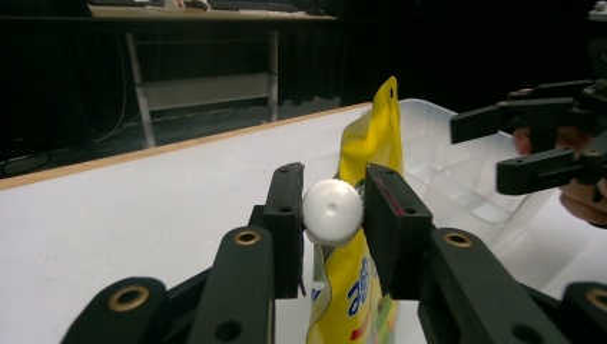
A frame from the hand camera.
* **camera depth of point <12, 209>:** 35.0 cm
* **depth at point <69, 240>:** 35.4 cm
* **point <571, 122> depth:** 25.2 cm
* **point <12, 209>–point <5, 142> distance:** 139.9 cm
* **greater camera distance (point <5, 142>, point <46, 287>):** point <5, 142>
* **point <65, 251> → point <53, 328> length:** 10.2 cm
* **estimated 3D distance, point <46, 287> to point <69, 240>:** 7.8 cm
